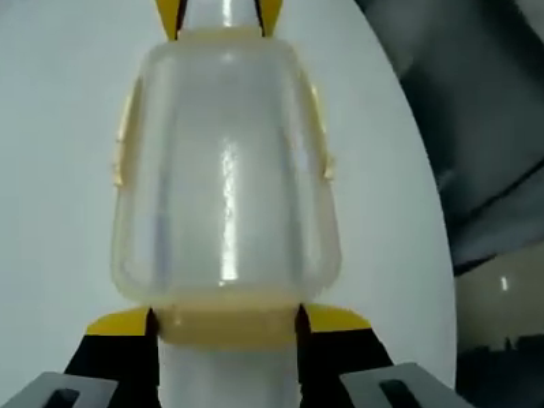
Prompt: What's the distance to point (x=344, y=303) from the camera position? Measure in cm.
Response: about 22.0 cm

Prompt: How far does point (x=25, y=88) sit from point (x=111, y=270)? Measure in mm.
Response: about 274 mm

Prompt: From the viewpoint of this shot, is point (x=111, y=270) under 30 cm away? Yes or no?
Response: yes

